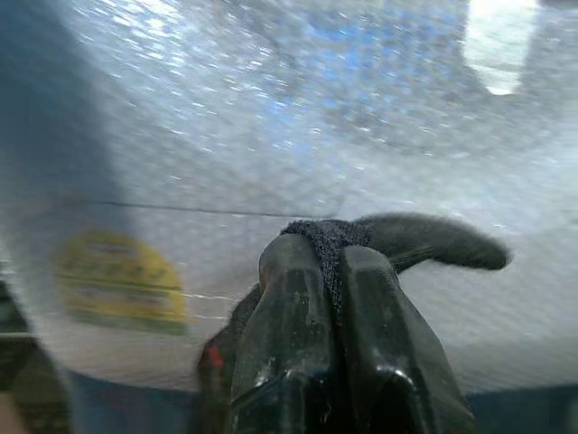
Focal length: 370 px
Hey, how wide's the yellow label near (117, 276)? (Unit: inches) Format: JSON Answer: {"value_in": 3.0}
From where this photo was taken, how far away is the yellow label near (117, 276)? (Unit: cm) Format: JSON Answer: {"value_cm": 21.8}
